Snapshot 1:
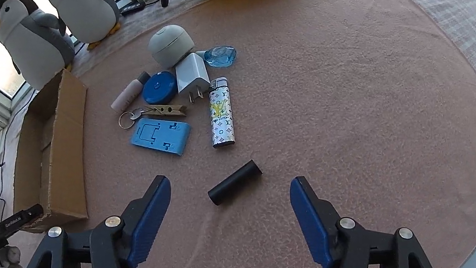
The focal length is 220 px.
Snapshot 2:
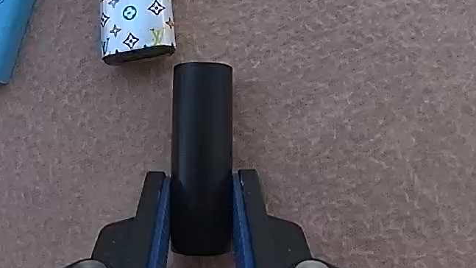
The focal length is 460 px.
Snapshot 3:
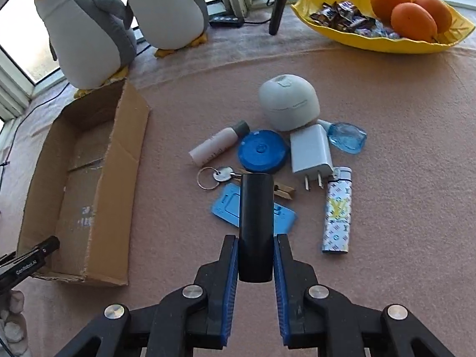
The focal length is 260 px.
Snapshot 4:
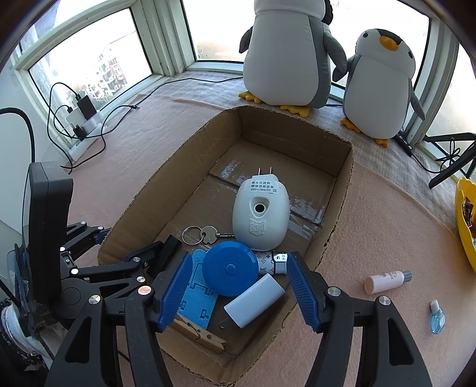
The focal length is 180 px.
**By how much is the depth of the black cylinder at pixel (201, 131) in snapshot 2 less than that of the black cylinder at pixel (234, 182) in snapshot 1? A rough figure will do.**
7 cm.

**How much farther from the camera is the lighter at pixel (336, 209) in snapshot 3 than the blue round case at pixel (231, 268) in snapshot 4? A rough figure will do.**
7 cm.

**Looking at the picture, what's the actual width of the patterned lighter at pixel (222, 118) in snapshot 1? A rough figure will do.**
2 cm.

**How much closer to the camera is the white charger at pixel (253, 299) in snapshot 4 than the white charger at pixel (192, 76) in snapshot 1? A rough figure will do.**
10 cm.

